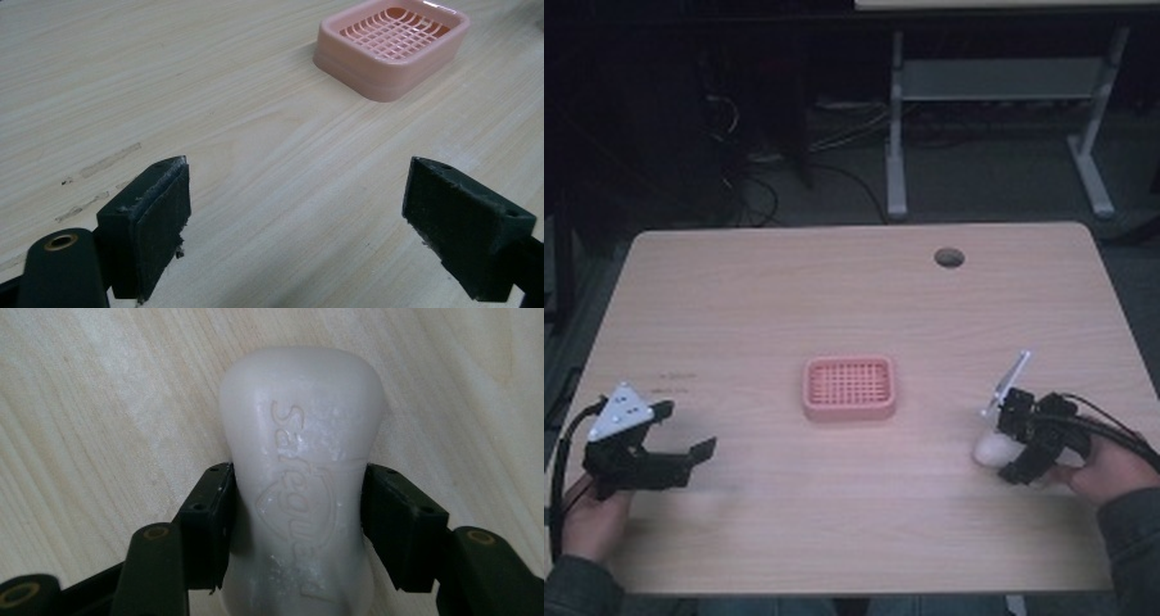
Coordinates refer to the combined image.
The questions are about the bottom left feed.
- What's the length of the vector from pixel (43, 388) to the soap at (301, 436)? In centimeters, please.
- Around 10.3 cm.
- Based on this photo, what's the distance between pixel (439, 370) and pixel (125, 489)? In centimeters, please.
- Around 13.0 cm.
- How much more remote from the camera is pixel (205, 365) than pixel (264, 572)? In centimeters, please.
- Around 3.0 cm.
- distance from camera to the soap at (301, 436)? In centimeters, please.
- Around 7.4 cm.
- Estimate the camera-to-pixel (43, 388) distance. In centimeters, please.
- Around 10.7 cm.
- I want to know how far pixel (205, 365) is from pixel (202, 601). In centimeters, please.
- Around 9.3 cm.
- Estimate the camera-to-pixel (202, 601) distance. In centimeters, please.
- Around 11.1 cm.
